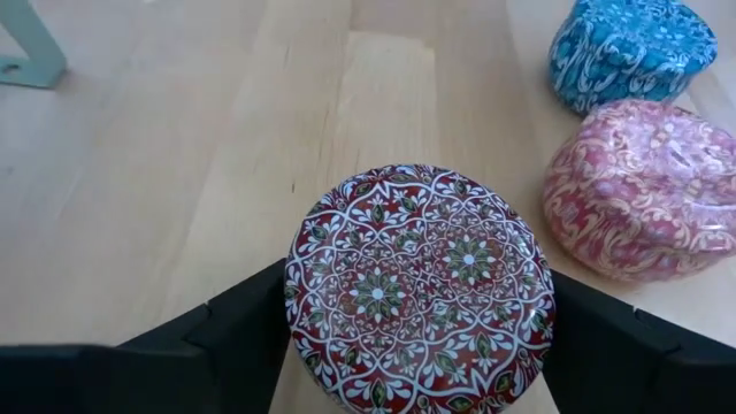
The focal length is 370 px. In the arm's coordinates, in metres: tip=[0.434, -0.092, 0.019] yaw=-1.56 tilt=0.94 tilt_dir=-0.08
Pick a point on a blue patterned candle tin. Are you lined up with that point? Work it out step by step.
Blue patterned candle tin: pixel (633, 47)
Where the gripper would land if it went straight down: (405, 275)
Offset right in the image ≈ 0.101 m
Offset up in the image ≈ 0.101 m
Image right, in the arm's axes = (cos(yaw), sin(yaw)) = (cos(-1.56), sin(-1.56)) = (0.011, -1.000)
Image up, in the arm's axes = (-sin(yaw), cos(yaw)) = (1.000, 0.011)
Move = offset right × image right + offset up × image up = 0.101 × (0.011, -1.000) + 0.101 × (1.000, 0.011) = (0.102, -0.100) m
Target = tip + move = (0.434, -0.092) + (0.102, -0.100) = (0.536, -0.192) m
Distance to move = √(0.102² + (-0.100)²) = 0.143 m
Lined up (within 0.02 m)? 0.143 ≥ 0.02, so no
